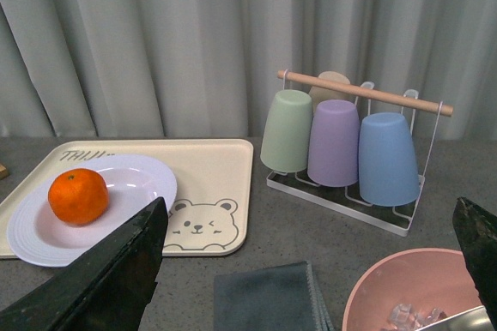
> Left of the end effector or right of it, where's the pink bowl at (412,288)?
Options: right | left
right
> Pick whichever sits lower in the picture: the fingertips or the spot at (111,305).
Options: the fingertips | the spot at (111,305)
the spot at (111,305)
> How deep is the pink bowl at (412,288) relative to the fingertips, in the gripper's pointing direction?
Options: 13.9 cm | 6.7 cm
13.9 cm
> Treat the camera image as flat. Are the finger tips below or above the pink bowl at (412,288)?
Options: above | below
above
